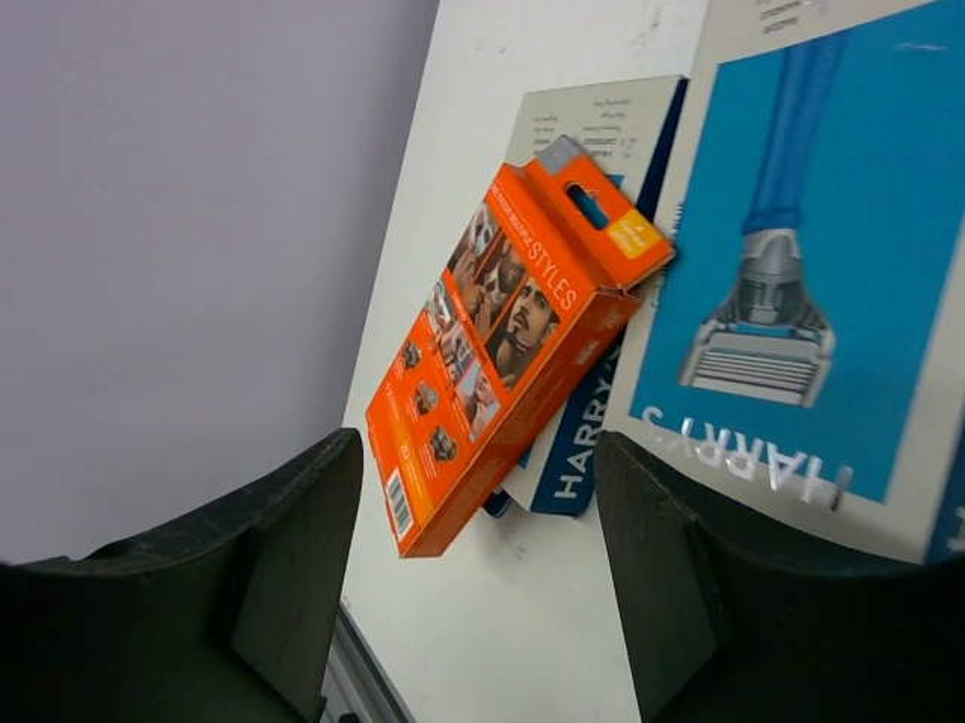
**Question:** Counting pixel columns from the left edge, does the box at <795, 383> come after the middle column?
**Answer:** Yes

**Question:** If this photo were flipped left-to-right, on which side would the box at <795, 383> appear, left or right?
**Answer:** Left

